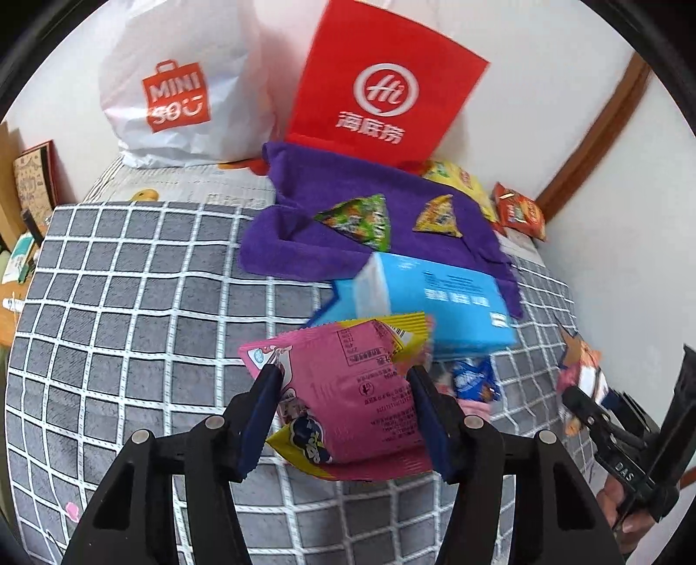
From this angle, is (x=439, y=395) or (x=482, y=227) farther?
(x=482, y=227)

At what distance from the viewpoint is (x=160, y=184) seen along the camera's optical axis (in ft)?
0.871

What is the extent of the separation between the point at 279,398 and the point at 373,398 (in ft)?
0.126

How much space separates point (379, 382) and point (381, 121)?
0.363 meters

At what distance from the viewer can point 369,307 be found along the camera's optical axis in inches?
9.12

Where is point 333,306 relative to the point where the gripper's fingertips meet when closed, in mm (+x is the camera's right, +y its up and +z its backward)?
(-8, 31, -122)

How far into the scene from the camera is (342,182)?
0.363 m

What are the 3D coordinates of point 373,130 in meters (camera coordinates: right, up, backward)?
(0.045, 0.249, -0.328)

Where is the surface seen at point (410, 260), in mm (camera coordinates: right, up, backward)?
(61, 37, -233)

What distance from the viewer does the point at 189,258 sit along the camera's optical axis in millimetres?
223

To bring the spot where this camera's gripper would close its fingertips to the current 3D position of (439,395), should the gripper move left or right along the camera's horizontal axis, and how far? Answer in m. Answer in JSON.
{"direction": "right", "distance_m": 0.035}

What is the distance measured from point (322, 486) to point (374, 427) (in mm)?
109

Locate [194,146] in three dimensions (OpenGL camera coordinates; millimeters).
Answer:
(-199, 209, -273)

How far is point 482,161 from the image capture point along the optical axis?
0.489 meters

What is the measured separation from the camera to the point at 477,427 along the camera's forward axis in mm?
69

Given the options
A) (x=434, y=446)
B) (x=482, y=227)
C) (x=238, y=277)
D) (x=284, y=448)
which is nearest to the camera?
(x=434, y=446)

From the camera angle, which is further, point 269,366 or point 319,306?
point 319,306

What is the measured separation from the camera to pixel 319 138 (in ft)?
1.109

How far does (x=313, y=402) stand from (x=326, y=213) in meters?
0.233

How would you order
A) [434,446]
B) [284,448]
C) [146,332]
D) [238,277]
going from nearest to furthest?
1. [434,446]
2. [284,448]
3. [146,332]
4. [238,277]

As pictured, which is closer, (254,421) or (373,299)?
(254,421)

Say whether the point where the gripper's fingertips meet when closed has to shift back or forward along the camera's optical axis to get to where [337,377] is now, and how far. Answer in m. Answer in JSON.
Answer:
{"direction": "back", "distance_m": 0.028}

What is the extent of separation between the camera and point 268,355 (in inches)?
4.40

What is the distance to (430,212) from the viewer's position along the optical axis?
0.338 m

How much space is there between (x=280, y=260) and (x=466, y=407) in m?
0.218

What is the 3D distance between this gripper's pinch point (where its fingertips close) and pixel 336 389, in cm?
3.0

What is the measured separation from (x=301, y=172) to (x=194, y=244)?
188mm
